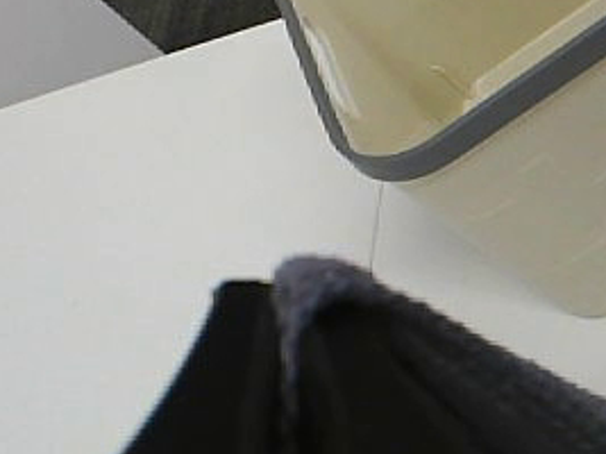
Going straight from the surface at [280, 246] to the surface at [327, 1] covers 225 mm.
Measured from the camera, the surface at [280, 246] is 836 mm away.
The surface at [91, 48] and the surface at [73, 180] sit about 499 mm from each other.
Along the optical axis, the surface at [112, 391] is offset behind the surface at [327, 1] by 203 mm.
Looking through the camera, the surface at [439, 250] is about 743 mm away.
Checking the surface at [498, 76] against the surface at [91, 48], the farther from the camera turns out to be the surface at [91, 48].
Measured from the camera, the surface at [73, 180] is 1042 mm away.
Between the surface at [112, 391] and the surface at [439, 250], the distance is 289 mm.
